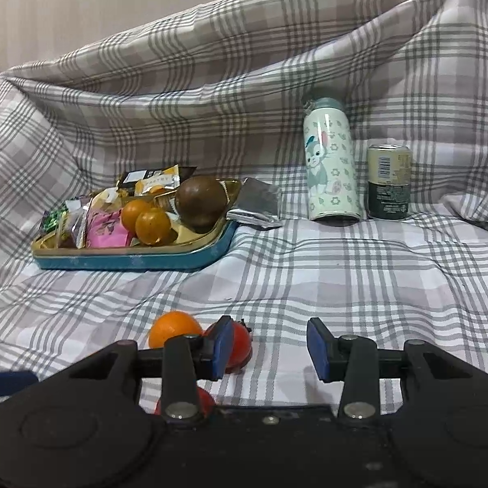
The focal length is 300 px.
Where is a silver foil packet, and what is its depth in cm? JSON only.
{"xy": [257, 204], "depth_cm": 38.2}
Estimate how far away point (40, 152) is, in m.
0.41
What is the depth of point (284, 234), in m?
0.35
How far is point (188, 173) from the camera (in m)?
0.46
